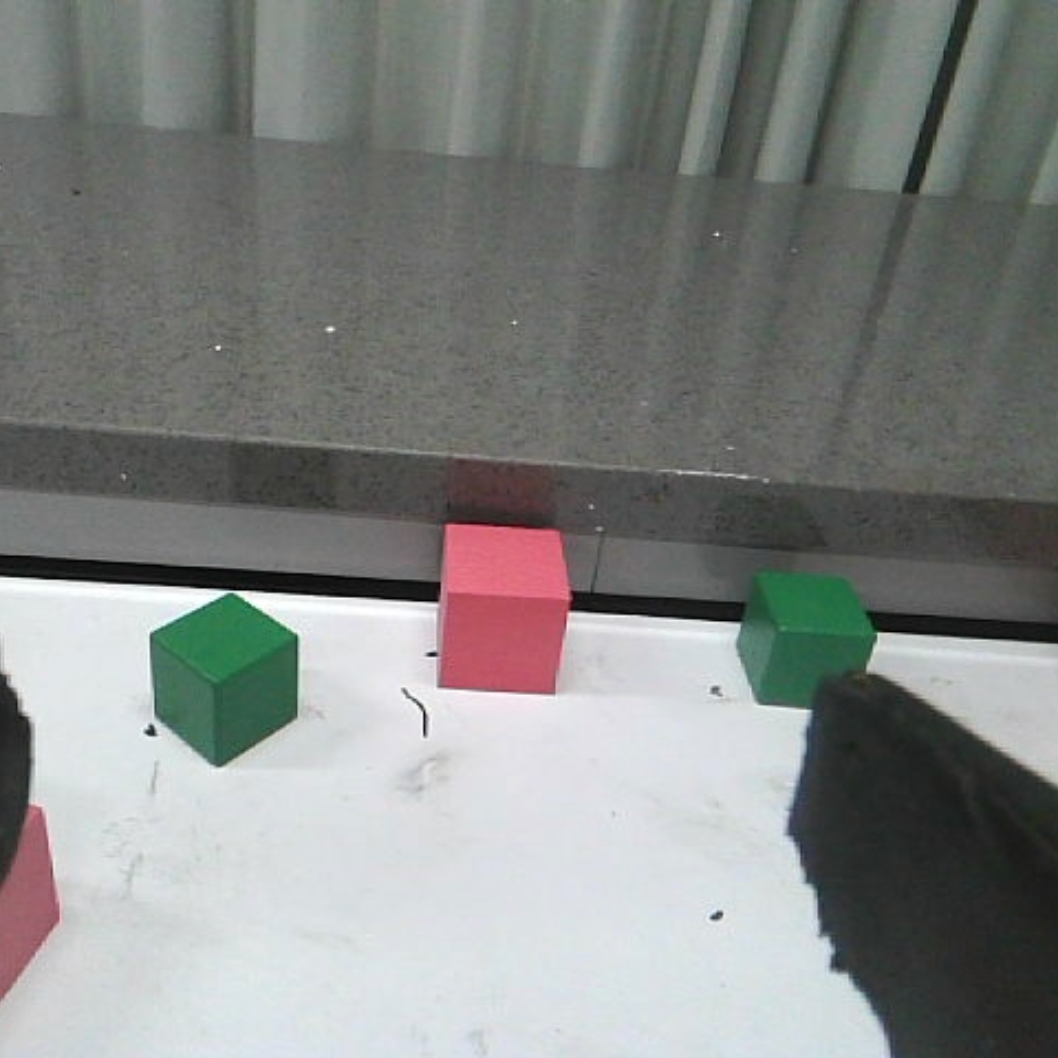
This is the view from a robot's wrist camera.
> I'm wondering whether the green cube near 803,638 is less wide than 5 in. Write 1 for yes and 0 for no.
1
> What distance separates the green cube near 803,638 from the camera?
around 21 in
